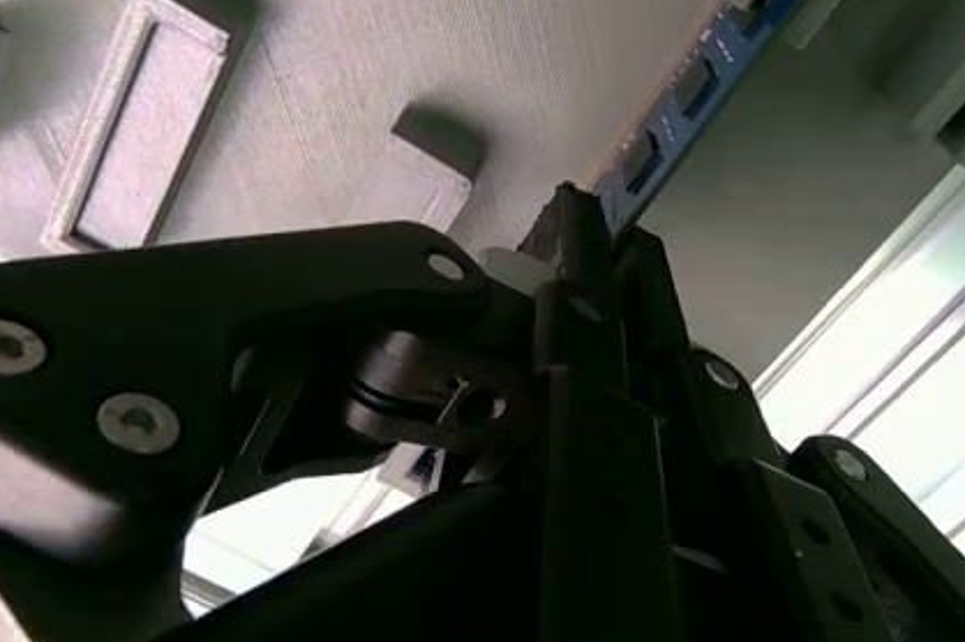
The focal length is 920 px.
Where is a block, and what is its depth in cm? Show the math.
Pixel: (185, 26)
Endpoints: (93, 96), (198, 142)
Size in pixels = sqrt((198 - 93)**2 + (142 - 96)**2) = 115 px
Actual size ~ 1.9 cm
Depth = focal length * actual size / size in pixels = 920 * 1.9 / 115 = 15.2 cm
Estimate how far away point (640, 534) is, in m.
0.08
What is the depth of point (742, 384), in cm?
12.3
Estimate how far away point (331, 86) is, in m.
0.17
